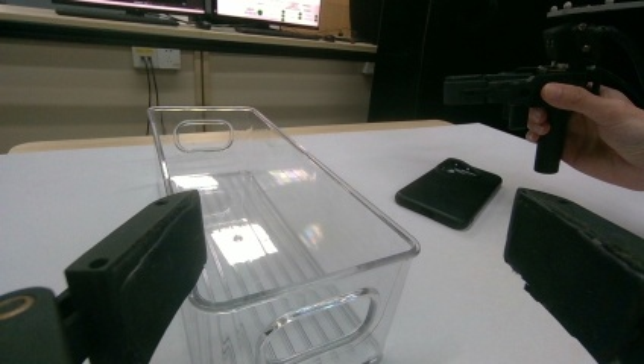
- range to the phone at [451, 191]: 0.361 m
- the spot at [356, 40] z distance from camera: 2.103 m
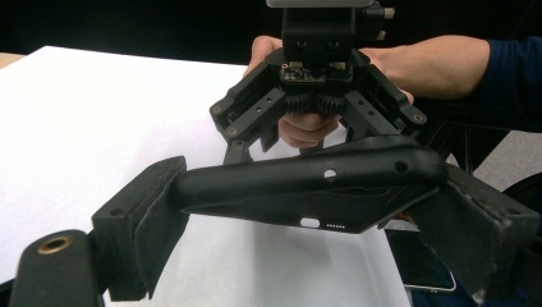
- range to the spot at [82, 76]: 0.409 m
- the spot at [234, 47] z distance from camera: 0.889 m
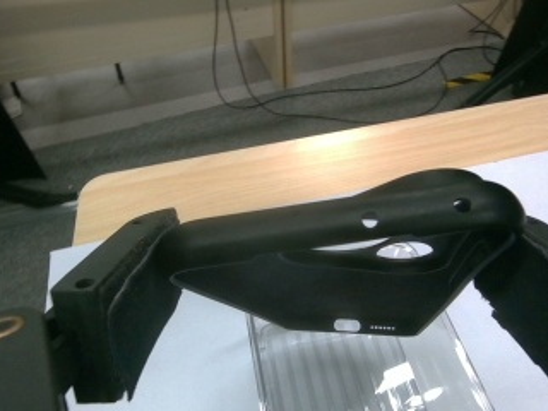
- range to the spot at [36, 72]: 1.256 m
- the black phone case at [358, 257] z distance from camera: 0.096 m
